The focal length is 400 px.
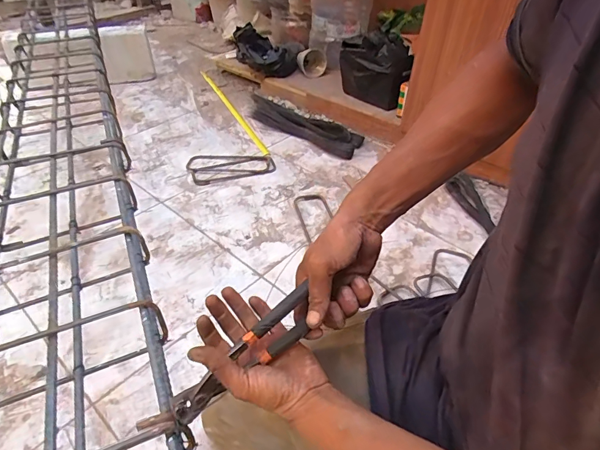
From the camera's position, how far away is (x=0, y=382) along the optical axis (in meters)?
0.706

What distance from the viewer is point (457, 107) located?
16.43 inches

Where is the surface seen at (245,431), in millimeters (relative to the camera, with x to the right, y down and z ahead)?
(-73, 279, 537)

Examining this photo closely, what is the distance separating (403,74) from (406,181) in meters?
0.961

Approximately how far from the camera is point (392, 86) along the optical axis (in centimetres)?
133.4

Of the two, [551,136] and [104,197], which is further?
[104,197]

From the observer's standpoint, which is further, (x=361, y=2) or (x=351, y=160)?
(x=361, y=2)

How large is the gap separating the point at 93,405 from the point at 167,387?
34.5cm

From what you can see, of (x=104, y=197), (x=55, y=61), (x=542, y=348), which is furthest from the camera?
(x=55, y=61)

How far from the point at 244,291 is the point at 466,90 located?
62.4 centimetres

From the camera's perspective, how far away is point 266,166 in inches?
48.97

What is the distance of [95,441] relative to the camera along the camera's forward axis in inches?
25.33

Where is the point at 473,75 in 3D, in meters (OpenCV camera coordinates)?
(0.179, -0.155, 0.413)

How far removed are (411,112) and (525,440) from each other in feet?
3.555

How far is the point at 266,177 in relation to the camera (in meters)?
1.212

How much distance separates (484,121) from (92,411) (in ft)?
2.429

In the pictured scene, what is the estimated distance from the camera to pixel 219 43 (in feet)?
7.165

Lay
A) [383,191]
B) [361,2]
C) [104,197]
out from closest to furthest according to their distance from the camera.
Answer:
[383,191], [104,197], [361,2]

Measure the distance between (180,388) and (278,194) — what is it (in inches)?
23.65

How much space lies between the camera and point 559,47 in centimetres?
23.4

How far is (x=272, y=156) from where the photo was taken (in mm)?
1297

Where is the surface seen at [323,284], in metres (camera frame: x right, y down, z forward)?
(0.024, 0.061, 0.410)

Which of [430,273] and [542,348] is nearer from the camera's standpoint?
[542,348]
